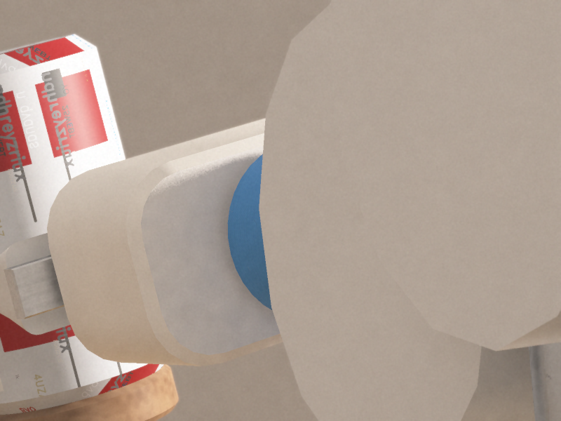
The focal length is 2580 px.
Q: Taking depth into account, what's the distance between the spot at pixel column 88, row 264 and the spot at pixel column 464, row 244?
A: 24.5 cm
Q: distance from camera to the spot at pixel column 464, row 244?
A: 49.4 cm
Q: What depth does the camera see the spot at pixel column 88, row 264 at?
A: 72.3 cm
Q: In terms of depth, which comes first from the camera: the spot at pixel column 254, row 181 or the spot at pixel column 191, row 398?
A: The spot at pixel column 254, row 181
